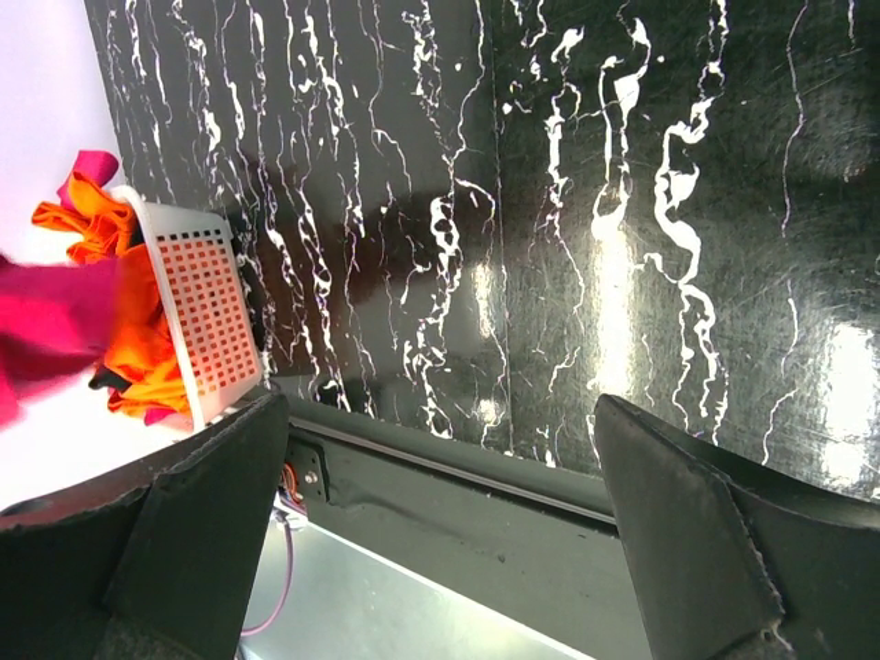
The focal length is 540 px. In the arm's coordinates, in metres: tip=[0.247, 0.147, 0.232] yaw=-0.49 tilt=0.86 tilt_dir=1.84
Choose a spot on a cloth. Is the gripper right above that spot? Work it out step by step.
Cloth: pixel (57, 308)
Spot straight below the gripper: (679, 283)
Error right in the image ~ -0.426 m
Error up in the image ~ -0.038 m
Image right, in the arm's axes = (cos(yaw), sin(yaw)) = (cos(-0.49), sin(-0.49)) = (0.882, -0.471)
Image up, in the arm's axes = (-sin(yaw), cos(yaw)) = (0.471, 0.882)
Move = error right * image right + error up * image up = -0.426 * (0.882, -0.471) + (-0.038) * (0.471, 0.882) = (-0.394, 0.167) m
Target = tip + move = (0.247, 0.147) + (-0.394, 0.167) = (-0.147, 0.314) m
Distance to move = sqrt((-0.394)**2 + 0.167**2) = 0.428 m
Lined up (within 0.02 m)? 0.428 >= 0.02, so no
